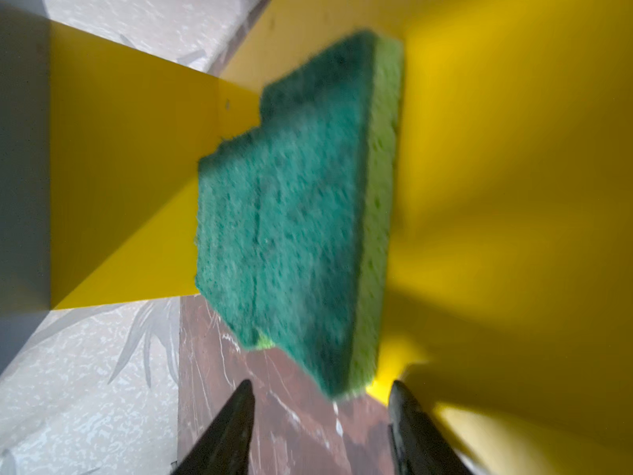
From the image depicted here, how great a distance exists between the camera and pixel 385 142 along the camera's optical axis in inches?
3.56

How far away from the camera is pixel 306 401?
0.543ft

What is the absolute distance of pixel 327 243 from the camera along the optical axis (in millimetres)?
96

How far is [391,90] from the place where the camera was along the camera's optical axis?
0.089 m

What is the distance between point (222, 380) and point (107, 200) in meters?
0.206

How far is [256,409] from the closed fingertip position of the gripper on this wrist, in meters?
0.164

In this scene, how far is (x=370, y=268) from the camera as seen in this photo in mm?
93

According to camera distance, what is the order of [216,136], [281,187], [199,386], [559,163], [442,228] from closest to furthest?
[559,163] < [442,228] < [281,187] < [216,136] < [199,386]

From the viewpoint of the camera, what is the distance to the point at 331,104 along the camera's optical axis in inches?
3.65

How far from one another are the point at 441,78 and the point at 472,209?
0.129ft

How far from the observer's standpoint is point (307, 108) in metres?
0.104

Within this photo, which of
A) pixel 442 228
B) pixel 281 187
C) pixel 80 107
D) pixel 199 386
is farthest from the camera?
pixel 199 386

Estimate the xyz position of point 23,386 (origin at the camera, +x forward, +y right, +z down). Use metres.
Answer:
(0.440, -0.484, 0.230)

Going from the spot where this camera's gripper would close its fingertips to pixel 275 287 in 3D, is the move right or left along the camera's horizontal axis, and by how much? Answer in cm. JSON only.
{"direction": "left", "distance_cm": 1.9}

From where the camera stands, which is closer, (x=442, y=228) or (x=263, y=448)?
(x=442, y=228)

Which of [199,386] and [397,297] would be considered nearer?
[397,297]

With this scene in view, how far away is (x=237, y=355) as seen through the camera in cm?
26.2

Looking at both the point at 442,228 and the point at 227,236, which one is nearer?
the point at 442,228

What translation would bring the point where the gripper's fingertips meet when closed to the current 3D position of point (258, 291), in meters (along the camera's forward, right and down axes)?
(0.047, -0.030, -0.024)

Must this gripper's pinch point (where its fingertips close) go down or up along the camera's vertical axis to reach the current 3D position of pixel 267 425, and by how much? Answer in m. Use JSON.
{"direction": "down", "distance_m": 0.086}

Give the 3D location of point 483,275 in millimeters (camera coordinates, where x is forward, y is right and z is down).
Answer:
(74, 46, 10)

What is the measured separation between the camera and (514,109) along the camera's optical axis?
0.221ft

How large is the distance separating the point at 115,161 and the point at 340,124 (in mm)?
219

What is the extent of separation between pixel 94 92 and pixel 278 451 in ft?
0.963

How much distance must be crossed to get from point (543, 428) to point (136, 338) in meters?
0.633

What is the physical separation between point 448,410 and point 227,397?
0.269 metres

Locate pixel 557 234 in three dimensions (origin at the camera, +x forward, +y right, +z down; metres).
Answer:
(0.061, 0.056, -0.001)
